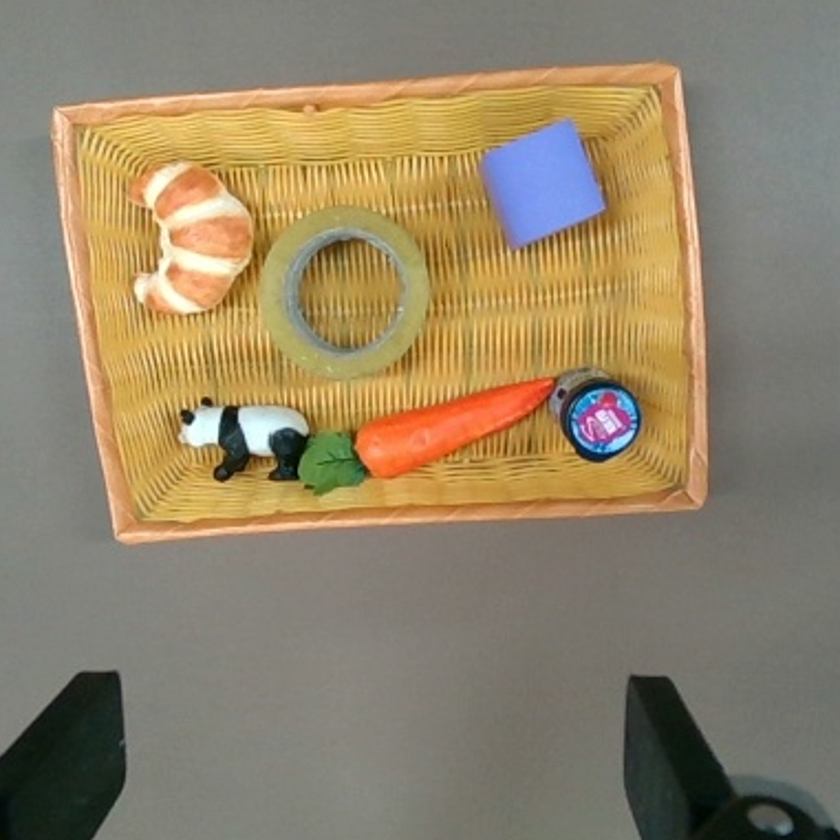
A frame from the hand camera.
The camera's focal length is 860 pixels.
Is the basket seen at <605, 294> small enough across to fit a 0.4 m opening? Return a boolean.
true
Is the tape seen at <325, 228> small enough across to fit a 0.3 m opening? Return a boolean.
true
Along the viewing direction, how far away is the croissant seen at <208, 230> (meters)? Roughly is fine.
0.55 m
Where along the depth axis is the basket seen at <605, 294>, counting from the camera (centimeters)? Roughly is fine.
59 cm
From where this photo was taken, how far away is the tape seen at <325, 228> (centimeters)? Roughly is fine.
57 cm
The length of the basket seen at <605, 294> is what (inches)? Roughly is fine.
16 in
